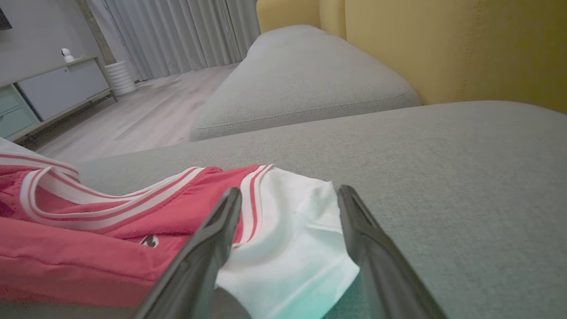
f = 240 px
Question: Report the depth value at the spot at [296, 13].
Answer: Close to 2429 mm.

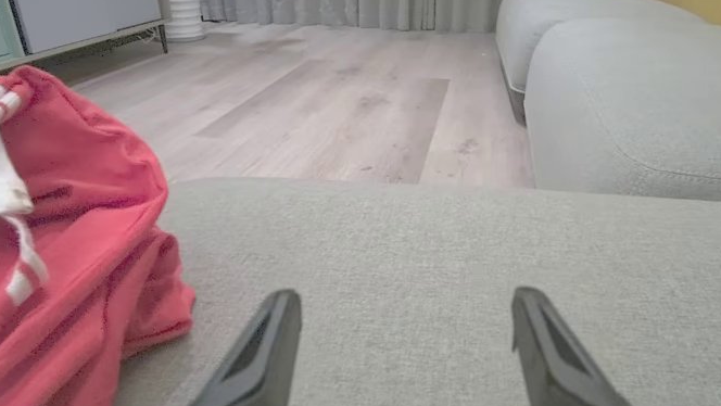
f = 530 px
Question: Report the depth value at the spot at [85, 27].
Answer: Close to 2268 mm.

